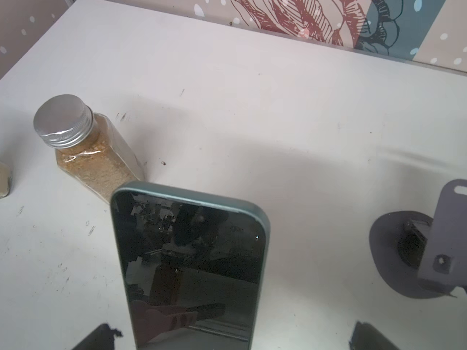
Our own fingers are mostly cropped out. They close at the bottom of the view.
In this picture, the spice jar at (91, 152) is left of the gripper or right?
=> left
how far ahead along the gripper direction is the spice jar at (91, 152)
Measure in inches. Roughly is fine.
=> about 6 inches
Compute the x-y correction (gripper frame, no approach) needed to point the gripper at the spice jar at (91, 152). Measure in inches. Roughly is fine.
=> left 5 inches, up 1 inch
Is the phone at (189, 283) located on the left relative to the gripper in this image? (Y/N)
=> Y
